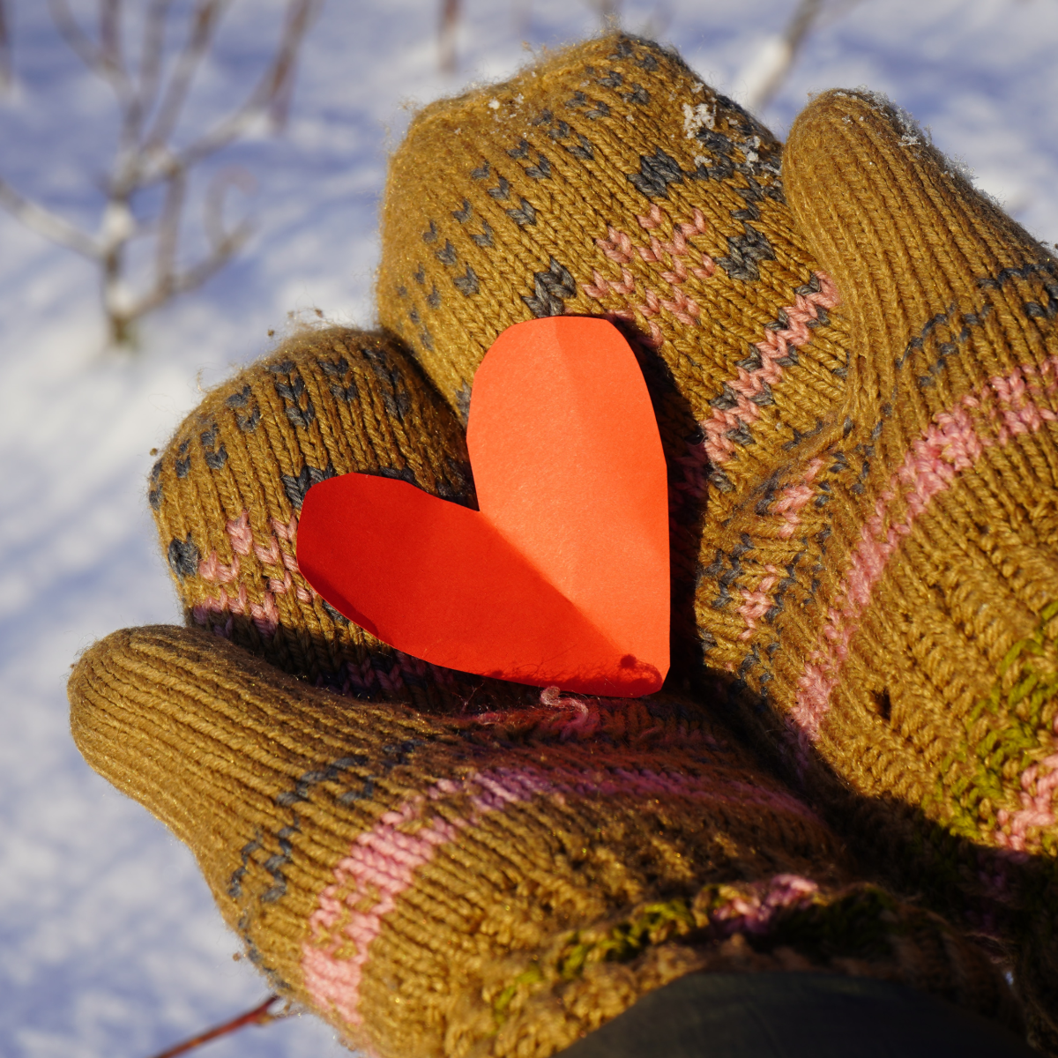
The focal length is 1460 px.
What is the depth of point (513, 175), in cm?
29.9
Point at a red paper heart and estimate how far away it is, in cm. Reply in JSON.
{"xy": [525, 529], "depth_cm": 29.4}
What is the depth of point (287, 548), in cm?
29.5
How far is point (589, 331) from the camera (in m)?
0.289
